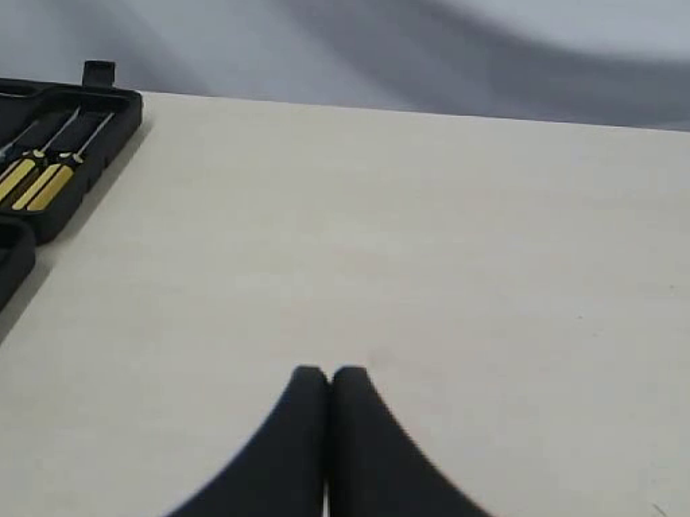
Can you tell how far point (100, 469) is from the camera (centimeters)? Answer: About 30.4 centimeters.
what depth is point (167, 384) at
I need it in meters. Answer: Depth: 0.349 meters.
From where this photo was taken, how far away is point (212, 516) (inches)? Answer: It's about 2.7 inches away.
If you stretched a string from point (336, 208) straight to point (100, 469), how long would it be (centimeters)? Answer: Just about 27.0 centimeters.
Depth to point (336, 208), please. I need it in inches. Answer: Close to 20.1 inches.
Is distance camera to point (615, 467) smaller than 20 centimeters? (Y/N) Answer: N.
